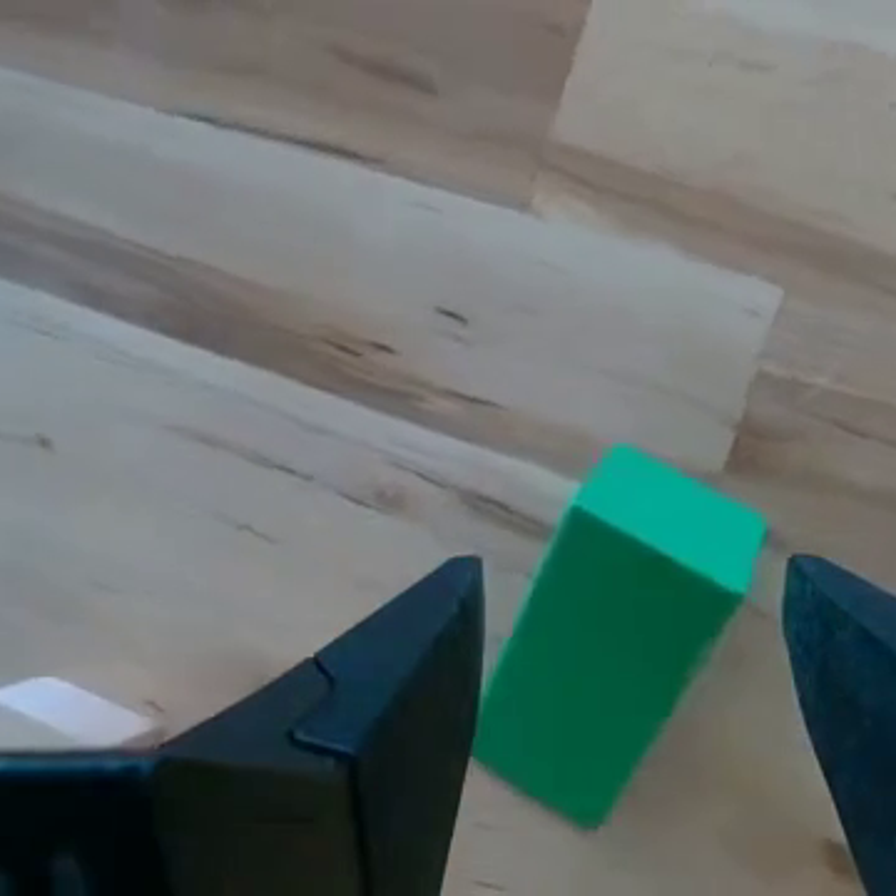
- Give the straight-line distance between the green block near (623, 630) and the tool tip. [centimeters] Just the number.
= 2.4
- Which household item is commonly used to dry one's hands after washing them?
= A towel.
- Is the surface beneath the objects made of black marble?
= No, it appears to be wood.
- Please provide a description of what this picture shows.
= The picture shows a green rectangular block on a wooden surface between two dark gripper fingers, with part of a pale object visible at the lower left.
